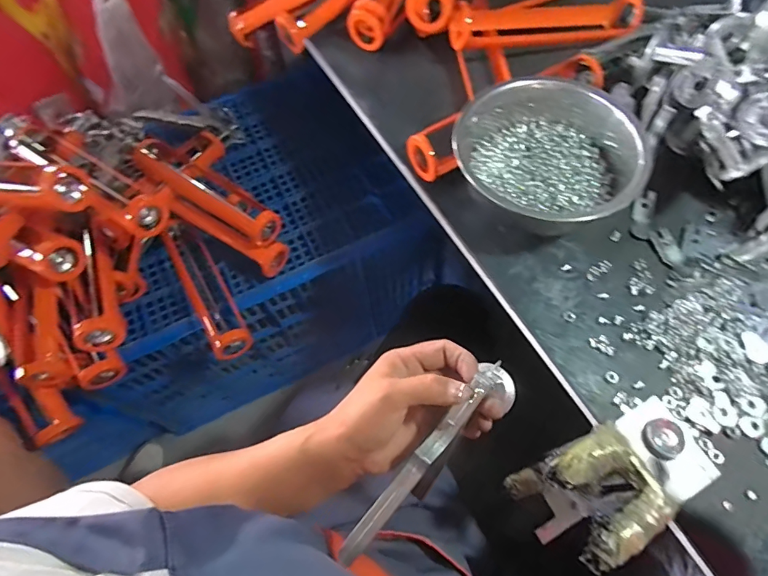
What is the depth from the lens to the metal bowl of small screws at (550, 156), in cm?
46.2
